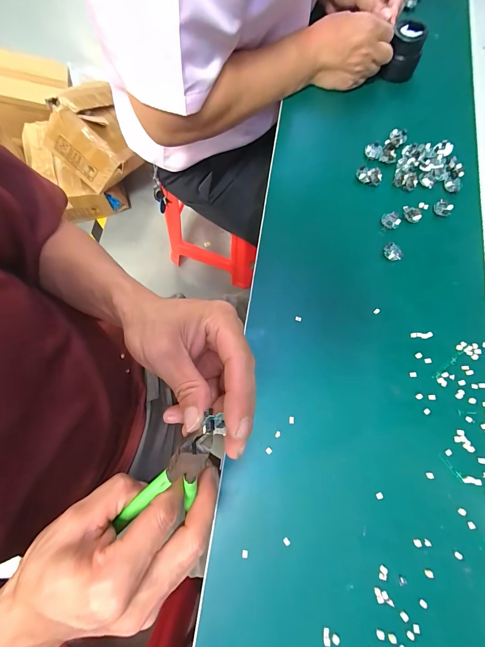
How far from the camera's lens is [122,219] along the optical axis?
1.202 metres

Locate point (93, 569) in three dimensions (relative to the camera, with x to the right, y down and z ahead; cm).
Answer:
(-8.5, 14.0, 16.1)

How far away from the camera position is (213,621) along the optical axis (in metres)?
0.274

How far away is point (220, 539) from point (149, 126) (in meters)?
0.497

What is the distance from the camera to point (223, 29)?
0.302 m

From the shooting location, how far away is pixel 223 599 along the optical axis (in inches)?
10.94

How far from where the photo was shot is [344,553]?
288 mm

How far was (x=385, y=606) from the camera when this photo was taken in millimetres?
277

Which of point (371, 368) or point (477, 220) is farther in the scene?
point (477, 220)

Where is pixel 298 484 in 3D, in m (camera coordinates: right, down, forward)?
(0.061, 0.175, 0.307)

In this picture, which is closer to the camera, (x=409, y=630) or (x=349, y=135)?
(x=409, y=630)

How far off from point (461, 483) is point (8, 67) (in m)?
1.676

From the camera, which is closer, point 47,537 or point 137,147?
point 47,537

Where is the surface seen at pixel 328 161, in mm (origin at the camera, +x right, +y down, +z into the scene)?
(130, -243, 425)

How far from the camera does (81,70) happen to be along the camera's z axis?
1.351 m

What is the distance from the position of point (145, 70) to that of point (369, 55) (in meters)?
0.308

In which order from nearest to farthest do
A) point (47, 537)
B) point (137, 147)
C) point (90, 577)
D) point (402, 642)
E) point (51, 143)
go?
1. point (90, 577)
2. point (47, 537)
3. point (402, 642)
4. point (137, 147)
5. point (51, 143)

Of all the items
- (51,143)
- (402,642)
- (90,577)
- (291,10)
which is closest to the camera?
(90,577)

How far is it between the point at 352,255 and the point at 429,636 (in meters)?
0.411

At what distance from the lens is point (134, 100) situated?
1.113ft

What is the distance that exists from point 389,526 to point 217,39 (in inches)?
21.97

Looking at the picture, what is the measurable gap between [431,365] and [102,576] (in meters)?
0.364

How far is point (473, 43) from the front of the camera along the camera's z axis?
47.0cm
